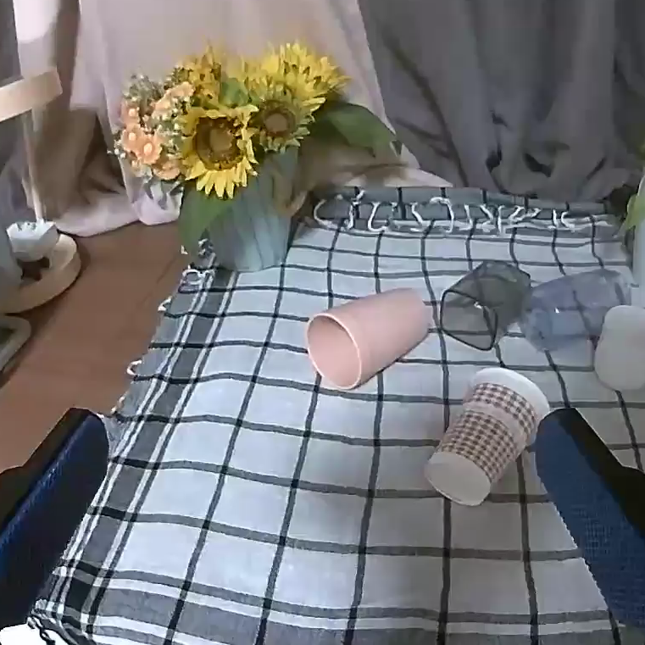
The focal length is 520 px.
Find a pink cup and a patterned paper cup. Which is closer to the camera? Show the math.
Pink cup: pixel (358, 337), depth ≈ 43.5 cm
Patterned paper cup: pixel (503, 409), depth ≈ 35.7 cm
Comparison: 35.7 < 43.5
Closer to the camera: patterned paper cup
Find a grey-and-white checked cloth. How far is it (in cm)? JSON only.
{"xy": [268, 551], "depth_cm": 32.9}
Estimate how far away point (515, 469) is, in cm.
37.6
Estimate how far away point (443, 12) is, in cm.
56.8
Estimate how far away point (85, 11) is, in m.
0.63
